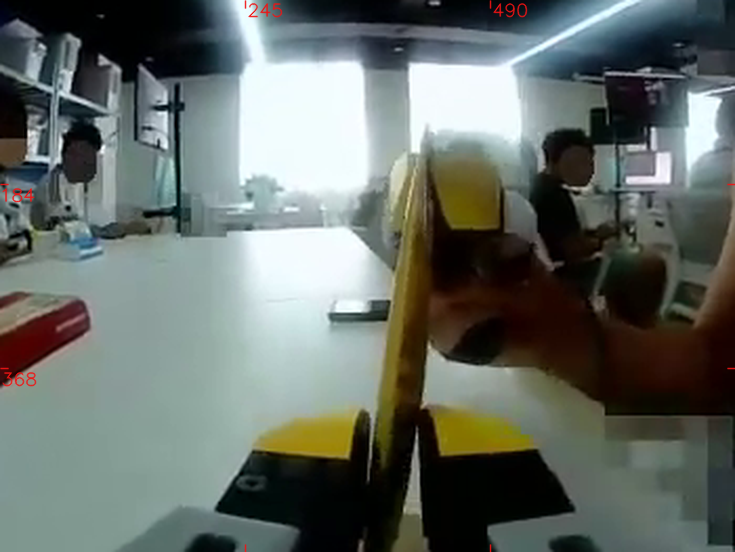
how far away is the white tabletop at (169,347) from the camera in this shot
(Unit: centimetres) Around 51.5 cm.
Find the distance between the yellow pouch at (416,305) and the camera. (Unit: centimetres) It's roughly 11.7 cm from the lens.
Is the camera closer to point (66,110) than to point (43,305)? no
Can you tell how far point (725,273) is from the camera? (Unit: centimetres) Approximately 31.4 cm.
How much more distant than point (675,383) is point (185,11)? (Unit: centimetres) Something like 330.0 cm.
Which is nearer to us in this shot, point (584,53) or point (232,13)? The closer one is point (232,13).
